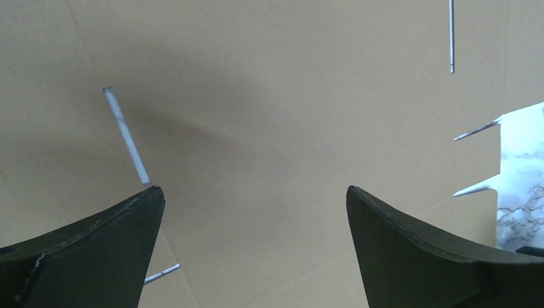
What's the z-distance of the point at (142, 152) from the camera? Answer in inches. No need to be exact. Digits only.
7
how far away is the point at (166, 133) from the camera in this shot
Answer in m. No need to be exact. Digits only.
0.18
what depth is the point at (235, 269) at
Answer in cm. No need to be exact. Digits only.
22
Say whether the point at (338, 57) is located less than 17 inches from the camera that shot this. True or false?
true
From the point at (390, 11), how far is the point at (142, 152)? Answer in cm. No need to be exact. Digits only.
20
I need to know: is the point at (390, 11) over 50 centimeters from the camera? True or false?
false
